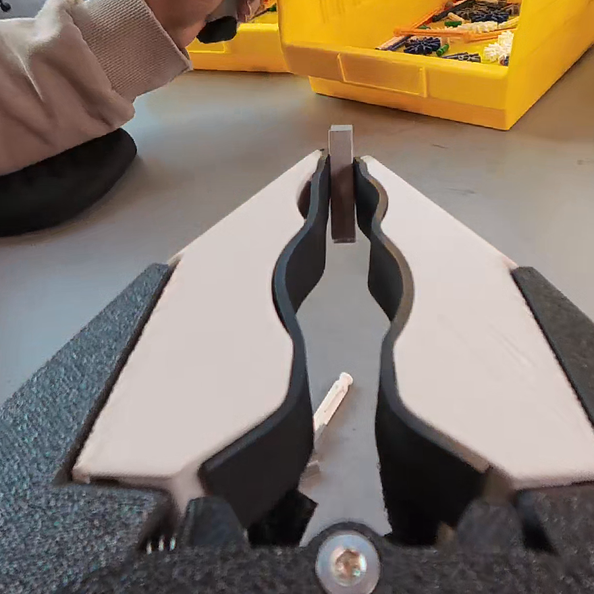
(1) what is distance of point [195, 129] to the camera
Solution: roughly 45.8 cm
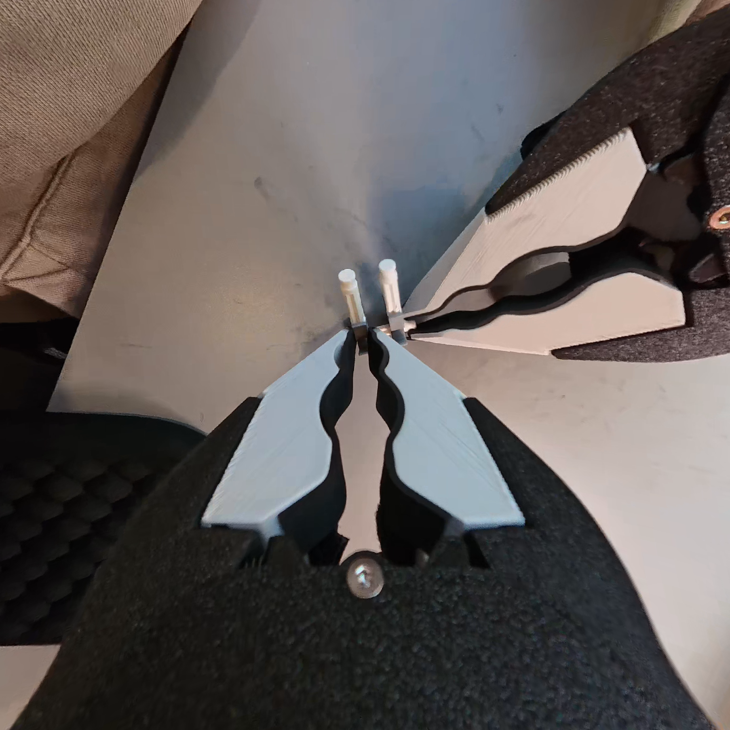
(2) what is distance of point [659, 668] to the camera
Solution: roughly 4.5 cm
